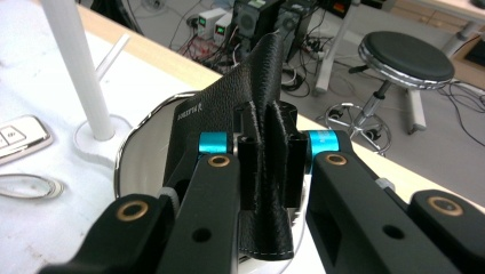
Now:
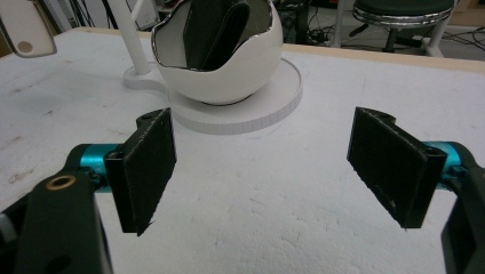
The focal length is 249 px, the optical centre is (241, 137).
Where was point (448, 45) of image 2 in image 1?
[427, 91]
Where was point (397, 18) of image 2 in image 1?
[397, 73]
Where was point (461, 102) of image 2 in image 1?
out of view
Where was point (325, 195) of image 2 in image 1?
out of view
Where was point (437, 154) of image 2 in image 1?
on the gripper
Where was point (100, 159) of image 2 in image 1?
on the gripper
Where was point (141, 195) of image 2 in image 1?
on the gripper
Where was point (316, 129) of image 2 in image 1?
out of view
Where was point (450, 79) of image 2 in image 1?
hidden
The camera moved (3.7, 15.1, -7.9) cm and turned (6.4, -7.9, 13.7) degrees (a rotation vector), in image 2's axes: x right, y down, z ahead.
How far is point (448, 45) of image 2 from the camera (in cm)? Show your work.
In image 1: (427, 91)
Lens distortion: small
Corrected for the turn = (427, 91) rotated by (-6.4, 7.9, -13.7) degrees = (465, 65)
Disparity in y = 65 − 45 = 20 px
Pixels from centre = 65 − 137 = -72 px
Depth = (focal length × move down − pixels from centre × move ahead) / disparity = (249 × 15.1 − (-72) × (-7.9)) / 20 = (3759.9 − 568.8) / 20 = 3191.1 / 20 = 159.6 cm
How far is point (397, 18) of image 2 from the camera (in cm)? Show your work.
In image 1: (397, 73)
Lens distortion: small
Corrected for the turn = (397, 73) rotated by (-6.4, 7.9, -13.7) degrees = (425, 56)
Disparity in y = 56 − 18 = 38 px
Pixels from centre = 56 − 137 = -81 px
Depth = (focal length × move down − pixels from centre × move ahead) / disparity = (249 × 15.1 − (-81) × (-7.9)) / 38 = (3759.9 − 639.9) / 38 = 3120 / 38 = 82.1 cm
